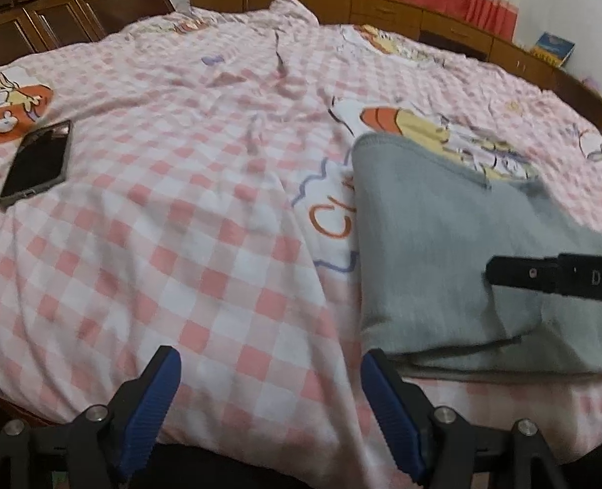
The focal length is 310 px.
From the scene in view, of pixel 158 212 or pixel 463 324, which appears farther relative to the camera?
pixel 158 212

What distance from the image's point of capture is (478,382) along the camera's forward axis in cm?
14.9

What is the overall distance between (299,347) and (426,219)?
11.1cm

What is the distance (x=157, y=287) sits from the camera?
0.171m

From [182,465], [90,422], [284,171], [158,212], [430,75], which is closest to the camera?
[90,422]

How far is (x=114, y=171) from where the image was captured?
8.24 inches

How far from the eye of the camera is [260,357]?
0.158 m

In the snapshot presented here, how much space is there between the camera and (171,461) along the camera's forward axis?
14.6 cm

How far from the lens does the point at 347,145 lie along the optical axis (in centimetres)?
27.1

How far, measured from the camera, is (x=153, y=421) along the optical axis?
0.075 m

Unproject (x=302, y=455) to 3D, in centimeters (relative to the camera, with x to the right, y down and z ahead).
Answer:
(0.3, 11.6, 14.2)

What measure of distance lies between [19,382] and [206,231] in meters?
0.188

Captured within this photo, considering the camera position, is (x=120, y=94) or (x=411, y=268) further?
(x=120, y=94)

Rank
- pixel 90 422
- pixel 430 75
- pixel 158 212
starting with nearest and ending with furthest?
pixel 90 422, pixel 158 212, pixel 430 75

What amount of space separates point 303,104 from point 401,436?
1.300 feet

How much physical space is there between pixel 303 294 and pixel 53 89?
0.517 m

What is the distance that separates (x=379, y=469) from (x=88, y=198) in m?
0.268

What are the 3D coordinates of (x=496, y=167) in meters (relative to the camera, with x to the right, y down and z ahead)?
(0.245, -0.099, 0.321)

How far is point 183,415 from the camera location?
148 millimetres

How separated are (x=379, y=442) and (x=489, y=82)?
33.89 inches

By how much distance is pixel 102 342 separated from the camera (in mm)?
155

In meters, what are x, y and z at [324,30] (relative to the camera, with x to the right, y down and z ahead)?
(0.087, -0.639, 0.756)

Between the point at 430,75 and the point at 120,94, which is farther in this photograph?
the point at 430,75
